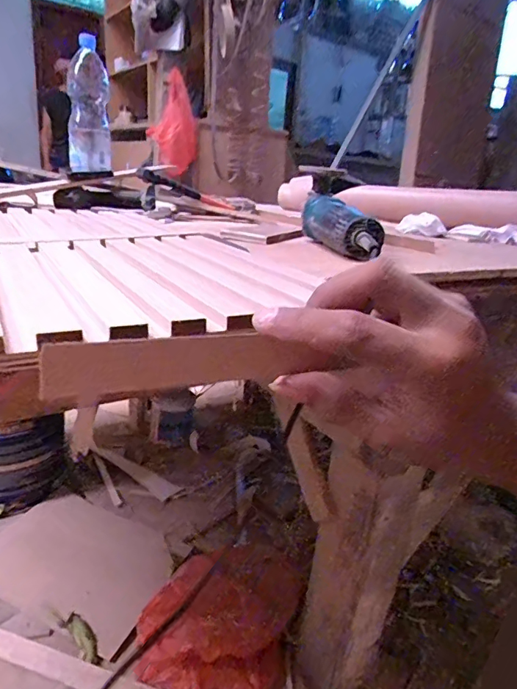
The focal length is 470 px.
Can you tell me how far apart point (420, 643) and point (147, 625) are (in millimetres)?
582

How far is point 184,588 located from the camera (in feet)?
3.35

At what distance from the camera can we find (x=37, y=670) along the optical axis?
0.91 meters

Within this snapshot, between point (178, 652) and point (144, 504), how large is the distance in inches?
21.44

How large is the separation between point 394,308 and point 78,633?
1.06m

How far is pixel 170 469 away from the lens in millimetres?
1442

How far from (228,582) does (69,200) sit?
2.776ft

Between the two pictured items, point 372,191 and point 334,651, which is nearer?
point 334,651

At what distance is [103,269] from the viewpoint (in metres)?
0.47

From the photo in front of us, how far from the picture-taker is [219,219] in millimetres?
1024

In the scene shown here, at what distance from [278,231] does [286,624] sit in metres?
0.84

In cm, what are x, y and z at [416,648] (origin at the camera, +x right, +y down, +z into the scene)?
(33.7, 64.9, 101.1)

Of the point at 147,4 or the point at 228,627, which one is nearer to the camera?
the point at 228,627

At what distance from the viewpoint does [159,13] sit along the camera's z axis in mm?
2235

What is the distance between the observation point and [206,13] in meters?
2.36

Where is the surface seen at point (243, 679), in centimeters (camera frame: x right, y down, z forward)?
(-2.9, 63.7, 89.9)

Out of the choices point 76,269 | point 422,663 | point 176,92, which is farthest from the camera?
point 176,92

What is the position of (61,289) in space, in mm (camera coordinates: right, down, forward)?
(-182, -51, 437)

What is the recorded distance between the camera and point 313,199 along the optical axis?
73.7 centimetres

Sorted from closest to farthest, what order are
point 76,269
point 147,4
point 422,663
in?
point 76,269, point 422,663, point 147,4

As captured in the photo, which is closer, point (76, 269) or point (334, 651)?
point (76, 269)

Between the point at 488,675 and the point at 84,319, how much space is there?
1.03m

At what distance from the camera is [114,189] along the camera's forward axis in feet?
3.20
